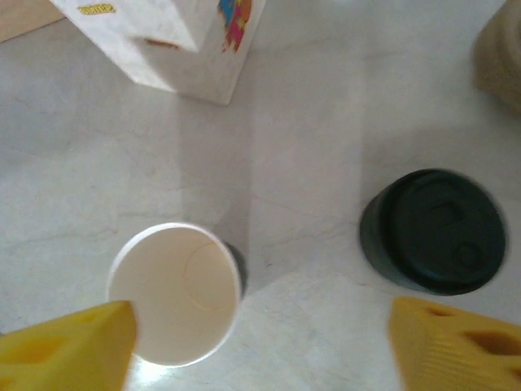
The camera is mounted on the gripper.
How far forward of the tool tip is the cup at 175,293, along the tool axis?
roughly 14.7 cm

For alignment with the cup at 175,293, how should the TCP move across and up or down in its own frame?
left by 7.4 cm / down by 12.9 cm

